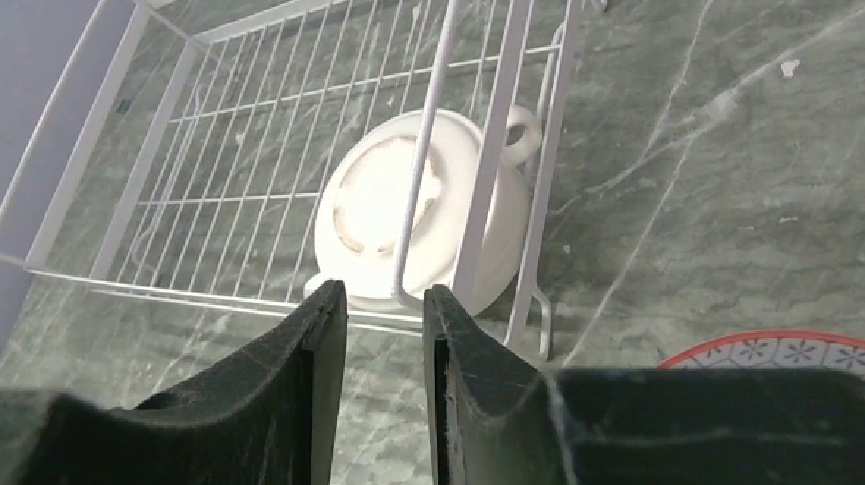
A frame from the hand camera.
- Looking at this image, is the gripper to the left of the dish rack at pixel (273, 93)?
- No
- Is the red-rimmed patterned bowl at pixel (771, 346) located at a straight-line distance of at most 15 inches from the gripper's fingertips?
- Yes
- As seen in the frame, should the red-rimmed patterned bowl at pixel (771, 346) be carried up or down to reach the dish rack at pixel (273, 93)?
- Up
